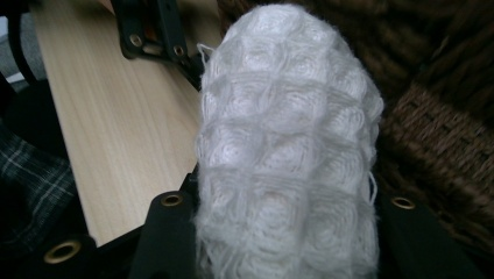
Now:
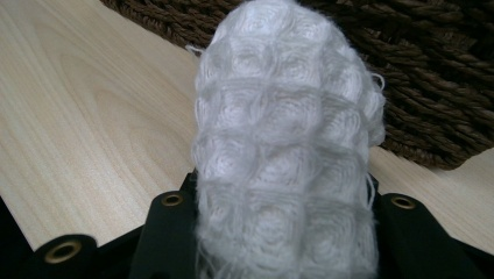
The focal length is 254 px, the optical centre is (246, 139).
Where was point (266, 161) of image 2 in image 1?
moved
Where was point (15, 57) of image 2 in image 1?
[145, 150]
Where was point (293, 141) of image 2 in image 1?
moved
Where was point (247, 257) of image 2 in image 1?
moved
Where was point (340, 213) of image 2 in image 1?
moved
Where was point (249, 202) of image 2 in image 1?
moved
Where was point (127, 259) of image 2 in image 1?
on the gripper
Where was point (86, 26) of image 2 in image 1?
hidden
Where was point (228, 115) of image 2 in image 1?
moved
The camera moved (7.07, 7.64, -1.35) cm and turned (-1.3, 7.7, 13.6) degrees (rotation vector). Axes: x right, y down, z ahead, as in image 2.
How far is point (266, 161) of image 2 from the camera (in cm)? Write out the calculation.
Match in image 1: it moved, so can't triangulate
Depth ~ 6.4 cm
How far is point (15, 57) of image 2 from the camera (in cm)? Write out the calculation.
Match in image 1: (145, 150)
Lens distortion: small
With the camera's turn undone = (145, 150) rotated by (1.3, -7.7, -13.6) degrees = (109, 174)
Disparity in y = 174 - 57 = 117 px
Pixels from centre = 174 - 139 = 35 px
Depth = (focal length * move down - pixels from centre * move ahead) / disparity = (254 * 7.64 - 35 * (-1.35)) / 117 = (1940.56 - (-47.25)) / 117 = 1987.81 / 117 = 17.0 cm
